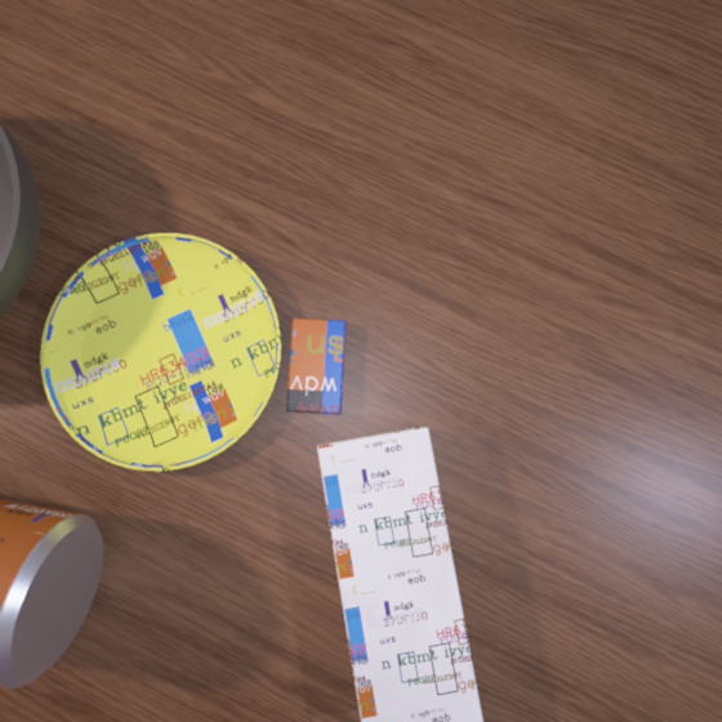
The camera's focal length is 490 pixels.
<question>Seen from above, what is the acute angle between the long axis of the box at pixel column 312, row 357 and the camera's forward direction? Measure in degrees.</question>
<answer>4°</answer>
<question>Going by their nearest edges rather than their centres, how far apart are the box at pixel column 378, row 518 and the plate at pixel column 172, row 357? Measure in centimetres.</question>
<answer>3.6cm</answer>
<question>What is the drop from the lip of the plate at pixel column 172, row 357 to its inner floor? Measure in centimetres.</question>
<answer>0.9cm</answer>
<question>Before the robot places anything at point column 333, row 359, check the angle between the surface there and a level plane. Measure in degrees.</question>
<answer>0°</answer>
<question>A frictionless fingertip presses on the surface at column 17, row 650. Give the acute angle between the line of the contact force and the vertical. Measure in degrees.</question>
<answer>89°</answer>
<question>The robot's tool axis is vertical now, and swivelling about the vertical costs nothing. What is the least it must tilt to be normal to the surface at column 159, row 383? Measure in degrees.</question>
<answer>0°</answer>
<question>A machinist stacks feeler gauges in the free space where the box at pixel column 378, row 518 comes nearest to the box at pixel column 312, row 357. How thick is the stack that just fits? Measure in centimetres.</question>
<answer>1.4cm</answer>
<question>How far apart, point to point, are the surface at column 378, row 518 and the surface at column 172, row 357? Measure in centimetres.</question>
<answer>14.5cm</answer>
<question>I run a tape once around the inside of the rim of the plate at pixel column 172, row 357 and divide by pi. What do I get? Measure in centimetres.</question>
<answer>12.9cm</answer>
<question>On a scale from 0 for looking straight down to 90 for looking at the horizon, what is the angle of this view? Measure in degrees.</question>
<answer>7°</answer>
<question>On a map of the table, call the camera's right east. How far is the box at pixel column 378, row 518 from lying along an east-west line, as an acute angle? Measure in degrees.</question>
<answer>80°</answer>
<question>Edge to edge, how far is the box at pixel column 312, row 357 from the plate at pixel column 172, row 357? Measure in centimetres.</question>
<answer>0.6cm</answer>
